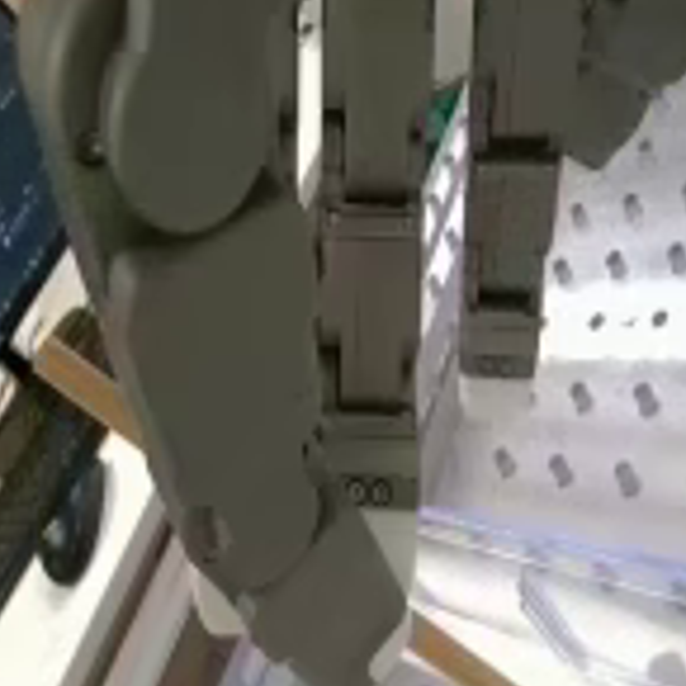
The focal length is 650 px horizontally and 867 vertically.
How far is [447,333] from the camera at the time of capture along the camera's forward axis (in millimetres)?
340

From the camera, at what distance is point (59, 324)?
0.976m

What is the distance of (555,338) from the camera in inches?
10.43

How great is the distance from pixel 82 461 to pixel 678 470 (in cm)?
62.4

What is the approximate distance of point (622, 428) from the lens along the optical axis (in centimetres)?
22.4

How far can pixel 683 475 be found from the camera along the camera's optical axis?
202 mm

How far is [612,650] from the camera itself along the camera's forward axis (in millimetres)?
182

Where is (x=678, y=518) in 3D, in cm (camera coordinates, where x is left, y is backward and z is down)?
(-10.3, -19.7, 4.1)

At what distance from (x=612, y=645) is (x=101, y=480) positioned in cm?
54.4

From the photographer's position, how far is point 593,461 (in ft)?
0.743

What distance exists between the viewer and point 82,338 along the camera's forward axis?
0.899 meters

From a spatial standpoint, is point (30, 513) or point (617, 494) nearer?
point (617, 494)

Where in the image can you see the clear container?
(598, 551)

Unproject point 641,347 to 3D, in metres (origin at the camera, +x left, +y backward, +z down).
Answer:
(-0.108, -0.234, 0.001)

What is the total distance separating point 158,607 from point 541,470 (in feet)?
0.498

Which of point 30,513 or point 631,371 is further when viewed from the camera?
point 30,513

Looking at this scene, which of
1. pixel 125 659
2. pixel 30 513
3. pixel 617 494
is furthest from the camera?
pixel 30 513

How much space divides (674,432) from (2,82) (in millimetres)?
889
